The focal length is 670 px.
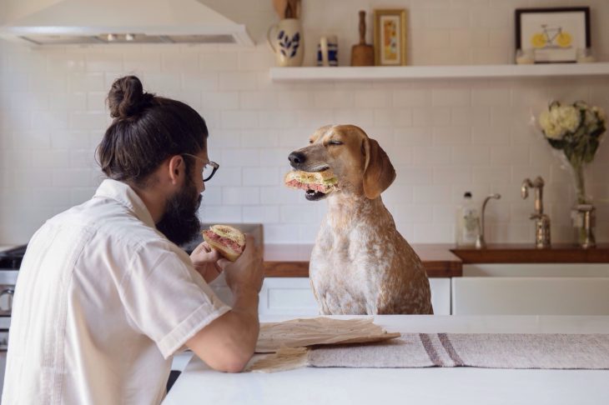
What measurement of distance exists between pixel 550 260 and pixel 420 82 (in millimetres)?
1163

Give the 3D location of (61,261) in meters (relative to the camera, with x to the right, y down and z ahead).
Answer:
(-0.43, 0.10, 1.20)

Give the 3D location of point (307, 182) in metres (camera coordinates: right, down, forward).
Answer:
(0.01, -0.05, 1.76)

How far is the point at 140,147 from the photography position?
1.36 m

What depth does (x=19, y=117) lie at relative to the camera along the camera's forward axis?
12.2ft

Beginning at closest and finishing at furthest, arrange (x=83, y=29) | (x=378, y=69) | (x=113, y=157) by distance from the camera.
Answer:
(x=113, y=157)
(x=83, y=29)
(x=378, y=69)

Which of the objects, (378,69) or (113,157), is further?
(378,69)

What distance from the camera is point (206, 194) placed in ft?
12.3

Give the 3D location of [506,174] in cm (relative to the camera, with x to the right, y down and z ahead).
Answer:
(112, -15, 372)

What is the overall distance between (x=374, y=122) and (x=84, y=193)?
1.66 m

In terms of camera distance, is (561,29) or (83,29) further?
(561,29)

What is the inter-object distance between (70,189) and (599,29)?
3.04m

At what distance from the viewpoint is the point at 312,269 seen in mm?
1886

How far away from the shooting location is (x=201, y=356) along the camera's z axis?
118 cm

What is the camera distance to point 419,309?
188 cm

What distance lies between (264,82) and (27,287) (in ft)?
8.50

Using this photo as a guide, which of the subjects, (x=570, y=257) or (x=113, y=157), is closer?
(x=113, y=157)

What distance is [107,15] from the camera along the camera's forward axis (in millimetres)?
2887

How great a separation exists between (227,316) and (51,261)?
338 mm

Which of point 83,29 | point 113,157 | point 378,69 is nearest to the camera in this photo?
point 113,157

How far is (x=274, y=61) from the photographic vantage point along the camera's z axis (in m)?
3.70

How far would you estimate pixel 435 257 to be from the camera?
3.05 metres

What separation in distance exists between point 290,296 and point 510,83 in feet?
5.70
